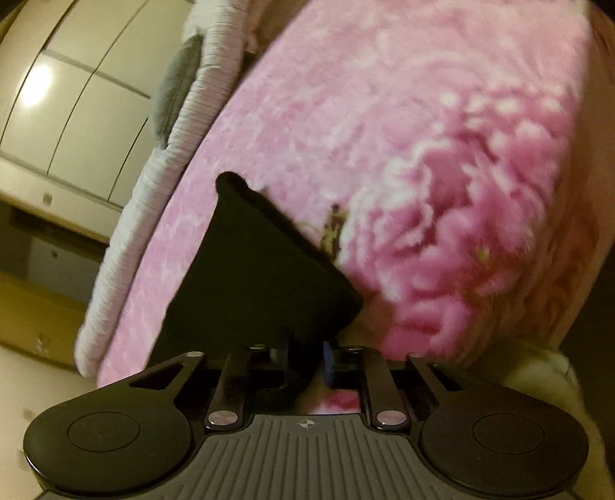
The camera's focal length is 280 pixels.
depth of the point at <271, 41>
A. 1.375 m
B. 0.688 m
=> B
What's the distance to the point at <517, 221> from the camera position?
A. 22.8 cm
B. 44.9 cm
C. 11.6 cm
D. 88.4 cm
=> C
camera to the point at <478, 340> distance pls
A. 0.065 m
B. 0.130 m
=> B
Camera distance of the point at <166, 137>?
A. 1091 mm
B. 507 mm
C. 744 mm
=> C
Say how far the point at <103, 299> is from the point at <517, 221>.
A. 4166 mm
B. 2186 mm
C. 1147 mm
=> C
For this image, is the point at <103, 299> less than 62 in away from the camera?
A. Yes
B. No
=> A
